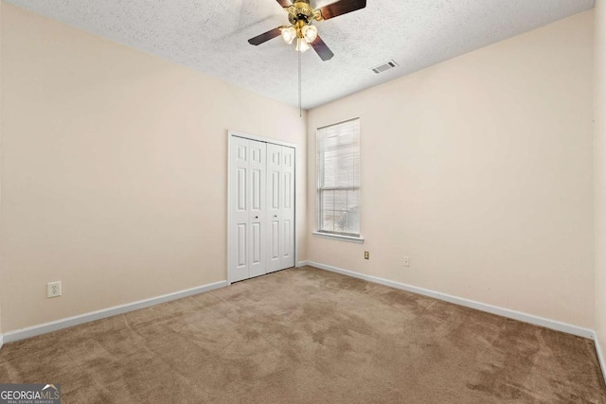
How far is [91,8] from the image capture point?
88.2 inches

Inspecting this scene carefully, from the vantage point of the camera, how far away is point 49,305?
7.73 ft

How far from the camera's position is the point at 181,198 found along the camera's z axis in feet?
10.5

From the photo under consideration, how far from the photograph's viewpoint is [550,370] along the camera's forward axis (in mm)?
1808

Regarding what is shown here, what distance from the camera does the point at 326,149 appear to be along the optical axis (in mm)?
4445

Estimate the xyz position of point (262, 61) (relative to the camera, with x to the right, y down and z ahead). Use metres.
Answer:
(-0.47, -1.64, 3.06)

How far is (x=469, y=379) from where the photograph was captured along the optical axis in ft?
5.63

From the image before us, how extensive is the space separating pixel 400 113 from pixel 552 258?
2232 millimetres

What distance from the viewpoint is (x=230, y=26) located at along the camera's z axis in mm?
2467

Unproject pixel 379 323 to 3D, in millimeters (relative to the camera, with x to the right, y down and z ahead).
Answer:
(726, 1154, 2504)

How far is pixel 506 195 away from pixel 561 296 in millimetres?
994

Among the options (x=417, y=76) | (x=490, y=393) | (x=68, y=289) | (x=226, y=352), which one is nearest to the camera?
(x=490, y=393)

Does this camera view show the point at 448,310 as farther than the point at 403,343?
Yes

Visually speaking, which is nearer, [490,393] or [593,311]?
[490,393]

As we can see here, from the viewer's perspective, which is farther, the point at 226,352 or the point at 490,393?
the point at 226,352

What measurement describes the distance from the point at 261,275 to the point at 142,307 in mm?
1605

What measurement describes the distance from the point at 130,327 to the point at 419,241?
127 inches

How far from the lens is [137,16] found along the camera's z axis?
233cm

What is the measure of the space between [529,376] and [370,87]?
11.4 ft

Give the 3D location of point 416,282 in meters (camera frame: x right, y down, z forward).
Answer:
(1.42, 1.01, 3.31)

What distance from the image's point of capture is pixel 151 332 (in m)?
2.33

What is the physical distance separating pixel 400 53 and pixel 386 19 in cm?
62

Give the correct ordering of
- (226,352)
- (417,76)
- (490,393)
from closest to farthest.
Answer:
1. (490,393)
2. (226,352)
3. (417,76)
